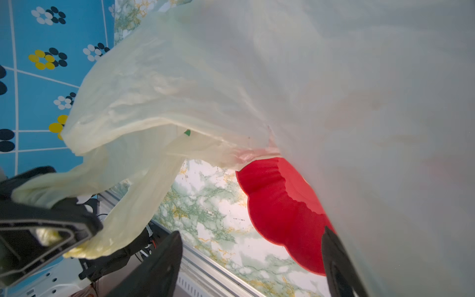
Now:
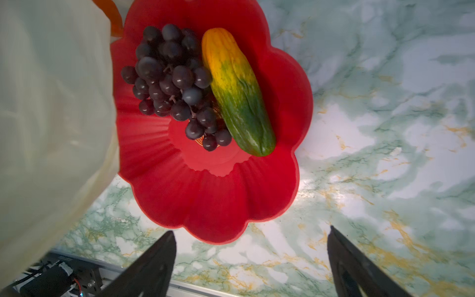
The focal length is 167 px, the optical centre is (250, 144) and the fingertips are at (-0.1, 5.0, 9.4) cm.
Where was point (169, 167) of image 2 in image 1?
[273, 189]
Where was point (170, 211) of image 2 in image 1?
[271, 227]
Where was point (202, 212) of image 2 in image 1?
[298, 238]
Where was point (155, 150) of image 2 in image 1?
[265, 172]
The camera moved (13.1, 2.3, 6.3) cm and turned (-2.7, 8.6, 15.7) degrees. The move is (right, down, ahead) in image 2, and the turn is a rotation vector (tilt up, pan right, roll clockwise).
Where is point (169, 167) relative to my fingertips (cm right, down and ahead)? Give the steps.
Match in image 1: (273, 189)
Lens distortion: small
Corrected for the turn = (273, 189) rotated by (2.7, -8.6, -15.7) degrees = (258, 176)
Disparity in x = 258 - 169 = 89 px
Pixels from centre = 258 - 250 = 8 px
Depth = (focal length · move right - pixels from centre · move ahead) / disparity = (167 · 13.1 - 8 · 6.3) / 89 = (2187.7 - 50.4) / 89 = 2137.3 / 89 = 24.0 cm
Right of the camera ≈ -11.8 cm
Down from the camera ≈ 3.1 cm
Offset = (right, down, depth) - fingertips = (-11.8, 3.1, 24.0) - (-0.1, 5.0, 9.4) = (-11.7, -1.9, 14.6) cm
Is that point where the fingertips would close? no
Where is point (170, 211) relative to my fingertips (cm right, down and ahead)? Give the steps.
Match in image 1: (271, 227)
Lens distortion: small
Corrected for the turn = (271, 227) rotated by (2.7, -8.6, -15.7) degrees = (266, 211)
Disparity in x = 266 - 170 = 96 px
Pixels from centre = 266 - 250 = 16 px
Depth = (focal length · move right - pixels from centre · move ahead) / disparity = (167 · 13.1 - 16 · 6.3) / 96 = (2187.7 - 100.8) / 96 = 2086.9 / 96 = 21.7 cm
Right of the camera ≈ -10.6 cm
Down from the camera ≈ 8.3 cm
Offset = (right, down, depth) - fingertips = (-10.6, 8.3, 21.7) - (-0.1, 5.0, 9.4) = (-10.5, 3.3, 12.3) cm
Is that point where the fingertips would close? no
